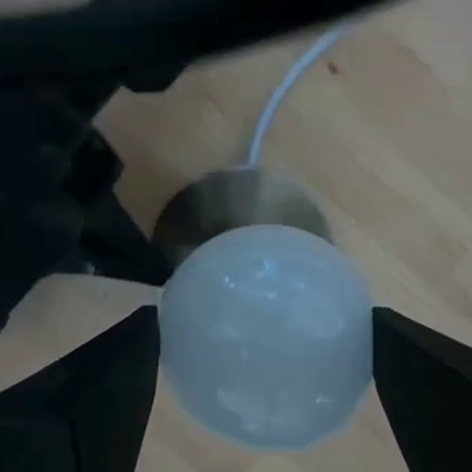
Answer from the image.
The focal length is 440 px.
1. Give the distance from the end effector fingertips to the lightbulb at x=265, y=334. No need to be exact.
6 millimetres
